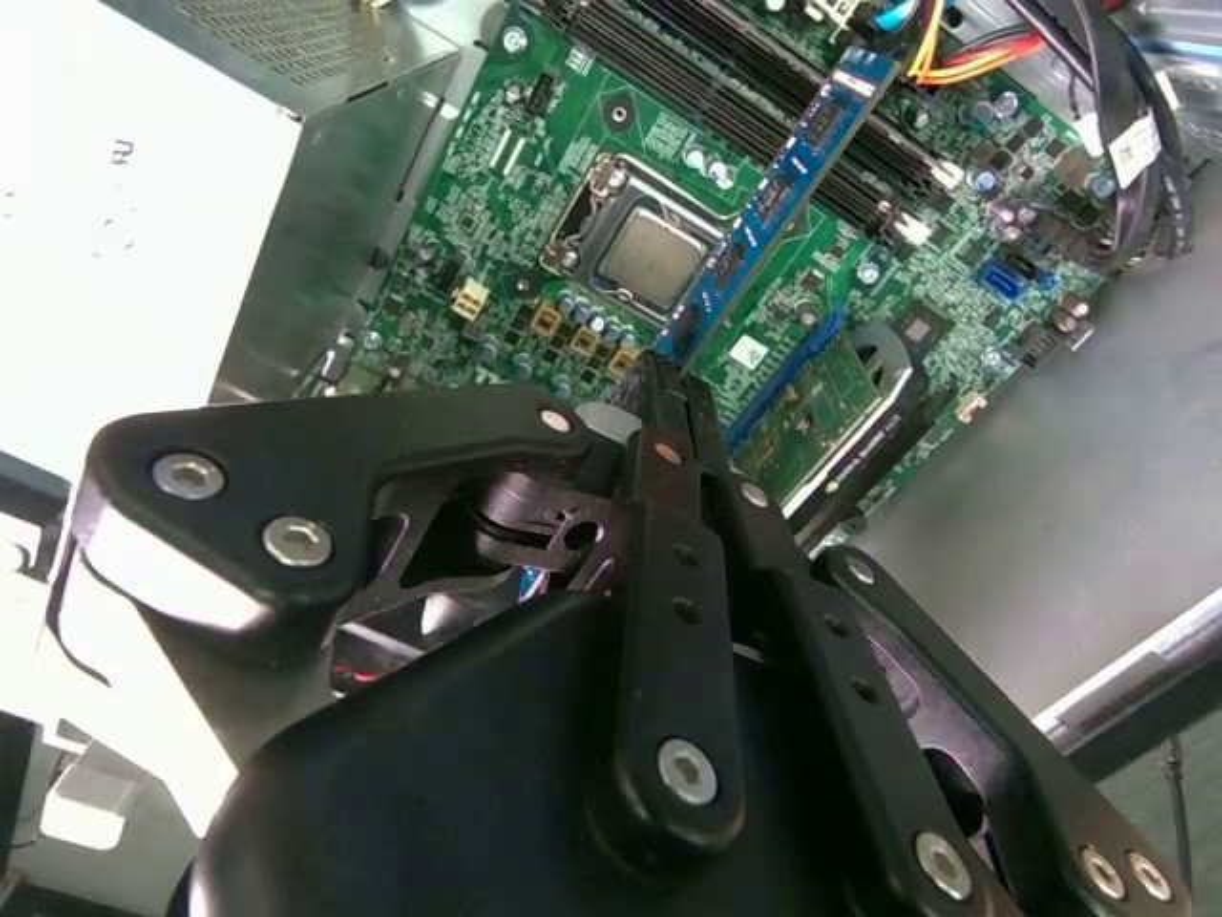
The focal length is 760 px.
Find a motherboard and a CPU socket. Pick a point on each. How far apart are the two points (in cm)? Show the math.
Motherboard: at (621, 125), depth: about 27.4 cm
CPU socket: at (634, 239), depth: about 29.1 cm
Difference in the image plane: about 3.7 cm
Depth difference = 29.1 - 27.4 = 1.7 cm
Distance = sqrt(difference in the image plane^2 + depth difference^2) = sqrt(3.7^2 + 1.7^2) = 4.1 cm
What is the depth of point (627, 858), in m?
0.062
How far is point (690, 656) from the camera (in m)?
0.079
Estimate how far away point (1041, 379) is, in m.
0.307
